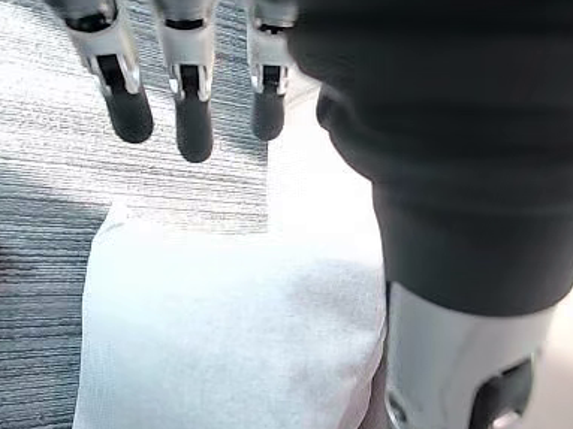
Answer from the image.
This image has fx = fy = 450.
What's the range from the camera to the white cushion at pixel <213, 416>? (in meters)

0.32 meters.

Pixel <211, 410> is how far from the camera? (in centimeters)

32 centimeters.

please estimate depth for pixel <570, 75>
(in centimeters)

5 centimeters.

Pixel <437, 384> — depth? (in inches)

3 inches.

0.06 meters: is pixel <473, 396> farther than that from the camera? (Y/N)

Y.

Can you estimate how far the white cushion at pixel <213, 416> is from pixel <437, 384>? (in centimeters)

28 centimeters.

